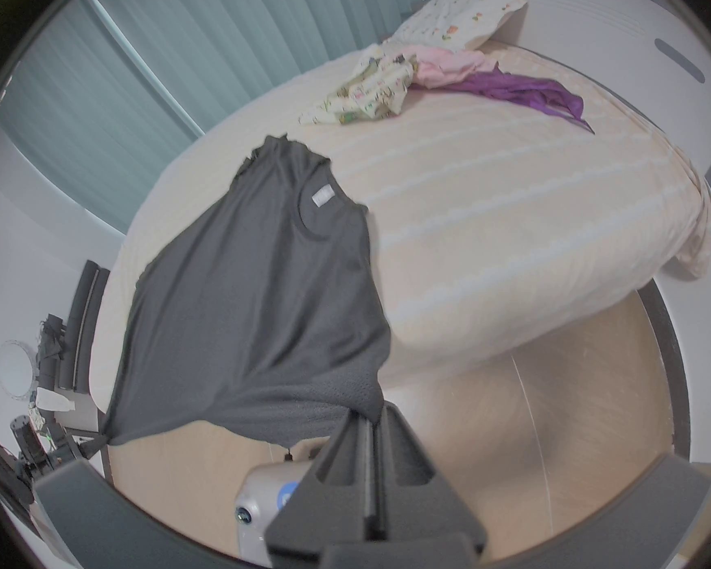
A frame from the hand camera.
Check whether the distance from the camera to the point at x=421, y=194 is below 0.43 metres. Return a boolean.
True

Compared with the point at x=314, y=192, is the point at x=230, y=354 farther from the camera? Return a boolean.
False

Tell me the distance from the viewpoint to the point at x=206, y=185. Answer in metres.
Somewhere near 0.498 metres.

